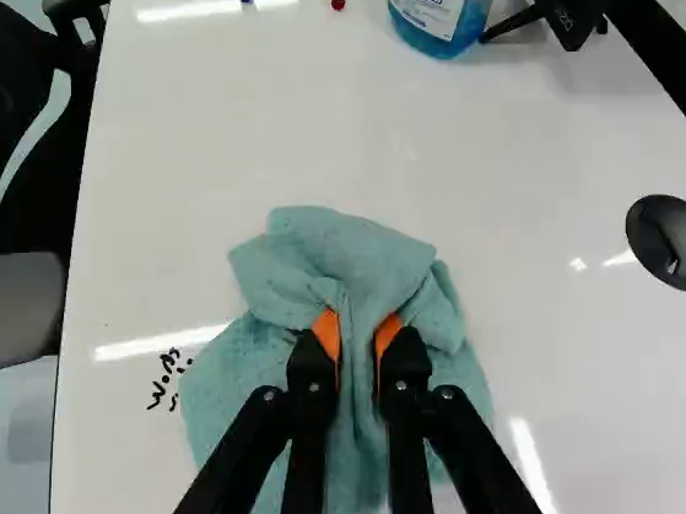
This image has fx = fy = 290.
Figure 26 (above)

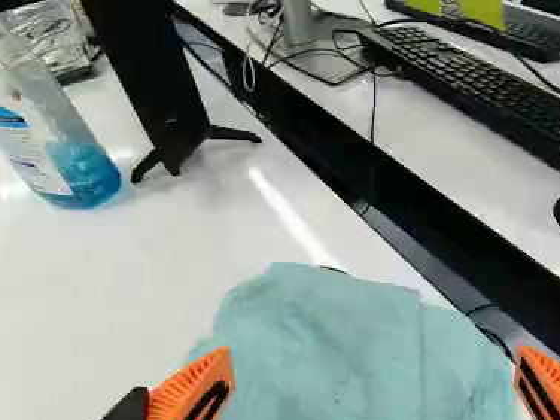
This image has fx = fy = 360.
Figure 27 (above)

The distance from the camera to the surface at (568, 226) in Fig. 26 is 24 cm.
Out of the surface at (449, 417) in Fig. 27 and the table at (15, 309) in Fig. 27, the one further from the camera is the table at (15, 309) in Fig. 27.
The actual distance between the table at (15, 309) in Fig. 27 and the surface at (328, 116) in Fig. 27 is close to 40 cm.
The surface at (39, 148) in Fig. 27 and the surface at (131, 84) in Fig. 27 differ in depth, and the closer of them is the surface at (131, 84) in Fig. 27.
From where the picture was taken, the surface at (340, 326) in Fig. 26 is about 18 cm away.
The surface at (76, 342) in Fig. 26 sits 22 cm from the camera.
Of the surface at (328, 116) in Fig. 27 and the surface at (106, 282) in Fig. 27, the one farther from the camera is the surface at (328, 116) in Fig. 27.
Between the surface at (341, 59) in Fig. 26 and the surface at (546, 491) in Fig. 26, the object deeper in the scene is the surface at (341, 59) in Fig. 26.
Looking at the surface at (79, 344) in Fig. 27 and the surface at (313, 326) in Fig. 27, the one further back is the surface at (79, 344) in Fig. 27.
